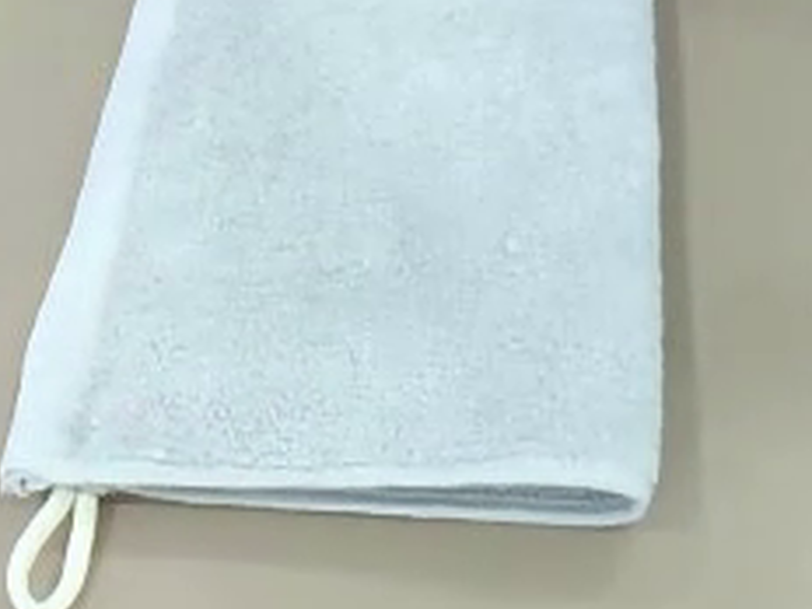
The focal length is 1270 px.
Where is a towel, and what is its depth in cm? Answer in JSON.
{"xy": [358, 274], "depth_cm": 36.5}
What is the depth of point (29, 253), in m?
0.373
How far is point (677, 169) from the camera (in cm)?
38.1
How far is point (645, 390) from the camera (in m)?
0.343
